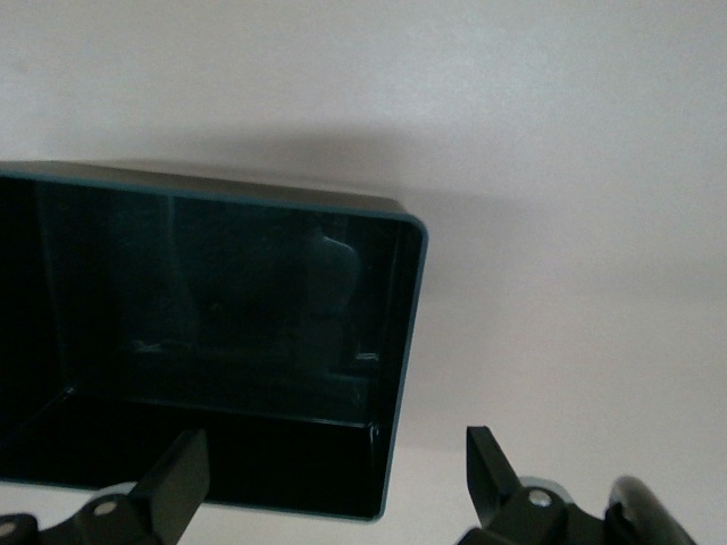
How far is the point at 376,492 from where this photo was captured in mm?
356

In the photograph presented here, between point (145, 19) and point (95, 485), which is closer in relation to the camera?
point (145, 19)

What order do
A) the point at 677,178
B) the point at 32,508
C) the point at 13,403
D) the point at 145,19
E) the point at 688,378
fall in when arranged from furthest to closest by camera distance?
1. the point at 32,508
2. the point at 688,378
3. the point at 13,403
4. the point at 677,178
5. the point at 145,19

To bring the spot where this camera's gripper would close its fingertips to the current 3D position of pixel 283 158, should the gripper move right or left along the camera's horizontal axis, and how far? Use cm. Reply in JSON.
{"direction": "left", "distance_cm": 5.7}

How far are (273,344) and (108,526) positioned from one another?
0.32 meters

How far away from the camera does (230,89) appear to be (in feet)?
1.11

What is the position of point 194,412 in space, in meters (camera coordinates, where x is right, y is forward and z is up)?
(-0.169, 0.432, -0.137)

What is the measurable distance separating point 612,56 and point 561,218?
124 millimetres

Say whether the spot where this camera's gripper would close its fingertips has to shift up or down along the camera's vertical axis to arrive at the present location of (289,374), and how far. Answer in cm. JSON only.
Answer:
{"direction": "down", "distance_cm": 3.6}

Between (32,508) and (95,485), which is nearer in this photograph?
(95,485)

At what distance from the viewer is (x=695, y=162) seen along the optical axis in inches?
13.55

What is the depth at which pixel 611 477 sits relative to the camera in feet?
1.48

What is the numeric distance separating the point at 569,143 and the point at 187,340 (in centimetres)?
37.5

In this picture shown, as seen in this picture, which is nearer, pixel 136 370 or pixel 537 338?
pixel 537 338

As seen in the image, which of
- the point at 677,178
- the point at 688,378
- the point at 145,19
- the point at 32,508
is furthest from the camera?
the point at 32,508

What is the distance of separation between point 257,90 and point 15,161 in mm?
208

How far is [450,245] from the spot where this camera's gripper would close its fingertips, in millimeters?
242

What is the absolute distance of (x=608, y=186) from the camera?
353 mm

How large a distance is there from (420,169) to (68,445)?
38.8cm

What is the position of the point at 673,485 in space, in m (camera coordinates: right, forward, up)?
(0.318, 0.451, -0.219)

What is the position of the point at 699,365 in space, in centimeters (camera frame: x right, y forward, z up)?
(30.9, 40.4, -8.4)

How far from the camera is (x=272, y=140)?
35.1 centimetres

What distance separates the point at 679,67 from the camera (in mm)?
322

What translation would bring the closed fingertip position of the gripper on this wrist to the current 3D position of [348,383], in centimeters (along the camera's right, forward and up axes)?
(-0.7, 26.1, -4.5)

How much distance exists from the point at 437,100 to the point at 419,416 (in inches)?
11.48

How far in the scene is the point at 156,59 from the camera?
1.096 ft

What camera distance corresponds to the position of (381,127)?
0.34 m
